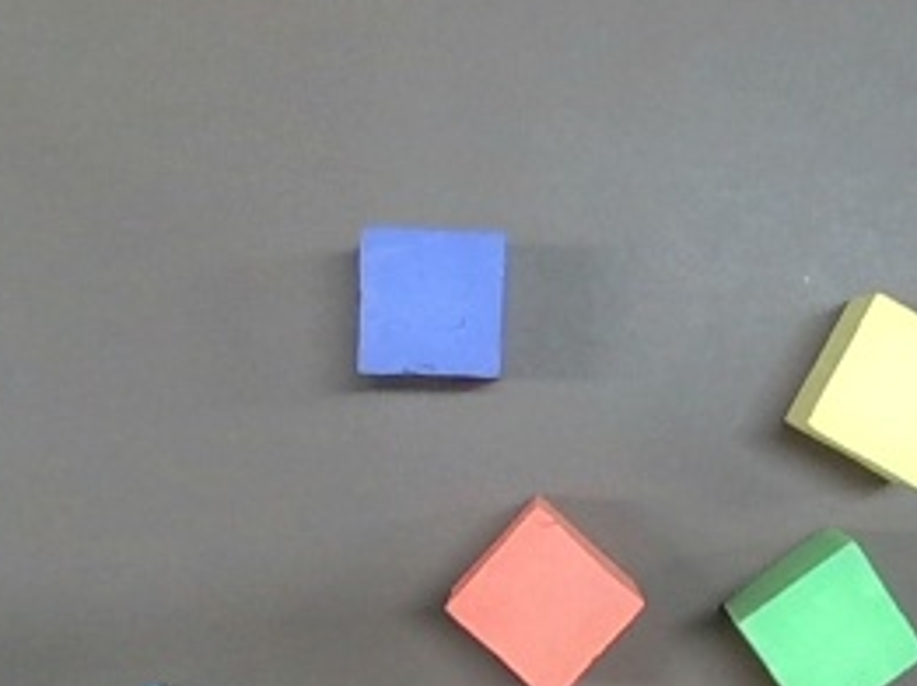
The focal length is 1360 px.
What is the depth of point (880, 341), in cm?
55.4
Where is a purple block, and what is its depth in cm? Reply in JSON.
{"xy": [428, 281], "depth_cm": 55.3}
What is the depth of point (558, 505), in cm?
62.1
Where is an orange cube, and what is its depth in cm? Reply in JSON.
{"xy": [544, 600], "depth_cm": 56.5}
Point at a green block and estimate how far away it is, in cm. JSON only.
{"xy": [824, 624], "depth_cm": 56.1}
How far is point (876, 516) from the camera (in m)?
0.621
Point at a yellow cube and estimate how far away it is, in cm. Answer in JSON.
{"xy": [894, 386], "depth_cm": 55.5}
